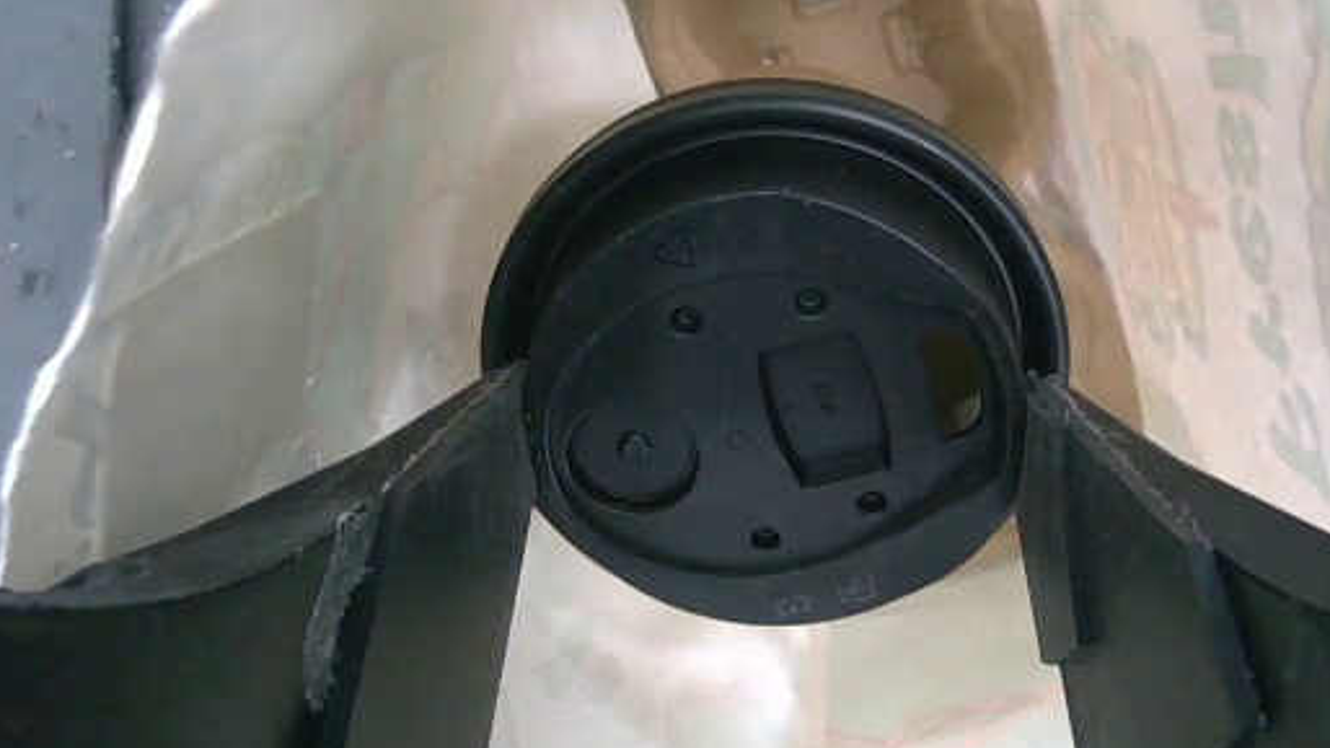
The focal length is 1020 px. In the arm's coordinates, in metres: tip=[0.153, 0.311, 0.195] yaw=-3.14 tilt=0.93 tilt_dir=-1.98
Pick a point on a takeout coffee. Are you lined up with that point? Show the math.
Takeout coffee: pixel (777, 342)
Where the gripper would land if lowered vertically: (784, 405)
Error right in the image ≈ -0.006 m
Error up in the image ≈ 0.011 m
Image right, in the arm's axes = (cos(yaw), sin(yaw)) = (cos(-3.14), sin(-3.14)) = (-1.000, -0.002)
Image up, in the arm's axes = (-sin(yaw), cos(yaw)) = (0.002, -1.000)
Move = error right × image right + error up × image up = -0.006 × (-1.000, -0.002) + 0.011 × (0.002, -1.000) = (0.006, -0.011) m
Target = tip + move = (0.153, 0.311) + (0.006, -0.011) = (0.159, 0.300) m
Distance to move = √(0.006² + (-0.011)²) = 0.013 m
Lined up (within 0.02 m)? 0.013 < 0.02, so yes
